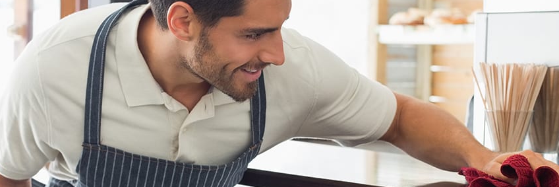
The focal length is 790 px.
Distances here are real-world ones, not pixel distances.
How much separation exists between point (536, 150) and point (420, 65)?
8.96 feet

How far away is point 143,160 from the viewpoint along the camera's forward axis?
1366 millimetres

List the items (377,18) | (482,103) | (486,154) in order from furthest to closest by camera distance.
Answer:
(377,18) → (482,103) → (486,154)

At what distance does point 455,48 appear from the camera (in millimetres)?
4285

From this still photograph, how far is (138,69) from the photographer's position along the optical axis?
4.49 ft

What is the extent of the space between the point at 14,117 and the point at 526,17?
118 centimetres

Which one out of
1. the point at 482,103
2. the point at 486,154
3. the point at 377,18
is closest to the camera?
the point at 486,154

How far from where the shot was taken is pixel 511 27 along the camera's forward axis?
1881 millimetres

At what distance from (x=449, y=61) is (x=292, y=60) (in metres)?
3.02

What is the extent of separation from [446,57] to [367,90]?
2.94 meters

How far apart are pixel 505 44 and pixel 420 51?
2.47 meters

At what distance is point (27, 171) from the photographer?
141cm

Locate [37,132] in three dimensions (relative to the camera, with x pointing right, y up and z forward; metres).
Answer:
(-0.41, -0.07, 1.33)

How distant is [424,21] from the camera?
3752mm

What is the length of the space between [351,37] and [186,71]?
305 cm

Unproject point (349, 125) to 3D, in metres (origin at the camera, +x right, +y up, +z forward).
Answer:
(0.13, -0.06, 1.48)

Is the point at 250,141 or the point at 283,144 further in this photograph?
the point at 283,144

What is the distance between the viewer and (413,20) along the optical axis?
3783 millimetres

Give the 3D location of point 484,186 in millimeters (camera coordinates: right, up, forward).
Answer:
(316, -143, 1211)

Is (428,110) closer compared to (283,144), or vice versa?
(428,110)

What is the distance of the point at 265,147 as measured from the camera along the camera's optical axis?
1.50m

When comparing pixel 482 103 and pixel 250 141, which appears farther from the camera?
pixel 482 103

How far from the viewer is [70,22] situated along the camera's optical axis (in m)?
1.40
